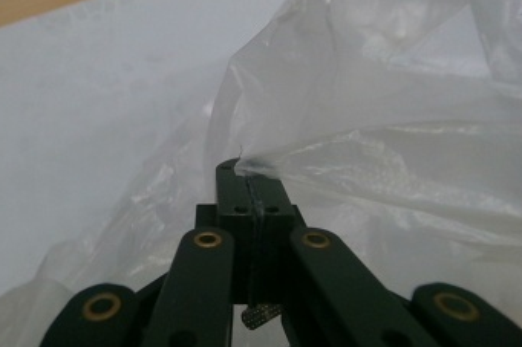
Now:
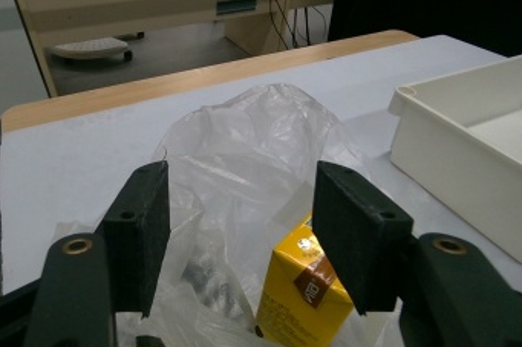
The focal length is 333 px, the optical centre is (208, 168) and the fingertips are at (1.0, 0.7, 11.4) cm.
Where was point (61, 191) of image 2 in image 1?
[42, 147]
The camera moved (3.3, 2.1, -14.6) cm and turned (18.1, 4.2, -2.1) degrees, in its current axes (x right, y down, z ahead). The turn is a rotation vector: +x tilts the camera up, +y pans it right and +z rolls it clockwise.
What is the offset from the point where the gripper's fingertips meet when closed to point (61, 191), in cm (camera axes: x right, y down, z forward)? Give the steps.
Match in image 1: (42, 147)
Lens distortion: small
Corrected for the turn = (42, 147) rotated by (-18.1, -4.2, 2.1) degrees = (4, 248)
Parallax in x = 4 - 61 = -57 px
Pixels from centre = 4 - 208 = -204 px
Depth = (focal length * move right - pixels from centre * move ahead) / parallax = (333 * 3.3 - (-204) * (-14.6)) / (-57) = (1098.9 - 2978.4) / (-57) = -1879.5 / (-57) = 33.0 cm
Right of the camera = (x - centre x) * depth / focal length = (61 - 208) * 33.0 / 333 = -14.6 cm
Down from the camera = (y - centre y) * depth / focal length = (191 - 168) * 33.0 / 333 = 2.3 cm
Offset = (right, down, depth) - fingertips = (-14.6, 2.3, 33.0) - (1.0, 0.7, 11.4) = (-15.6, 1.6, 21.6) cm
If I closed now, would that point be between the fingertips? no
